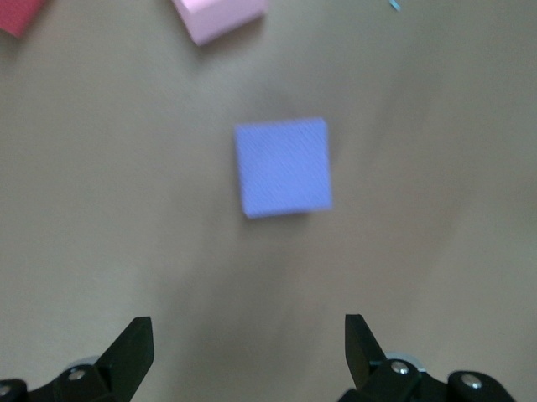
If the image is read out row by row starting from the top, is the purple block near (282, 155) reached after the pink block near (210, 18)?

Yes.

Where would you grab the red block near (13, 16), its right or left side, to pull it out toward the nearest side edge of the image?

Left.

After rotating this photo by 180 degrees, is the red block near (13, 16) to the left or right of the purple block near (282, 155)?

Right.

